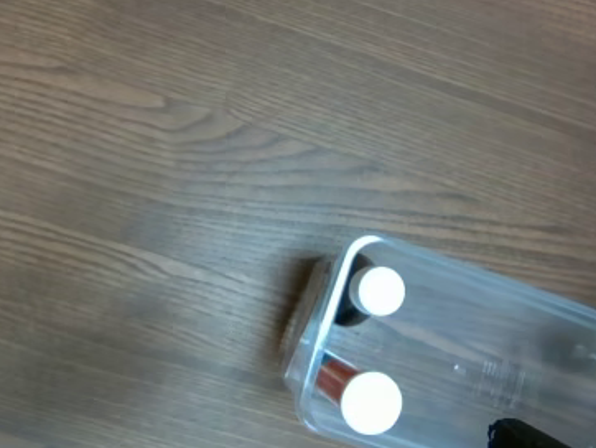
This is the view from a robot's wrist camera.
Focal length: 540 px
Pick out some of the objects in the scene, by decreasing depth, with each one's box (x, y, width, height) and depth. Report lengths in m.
- bottle with white cap: [336, 255, 69, 71], 0.324 m
- bottle with white cap: [316, 352, 87, 84], 0.293 m

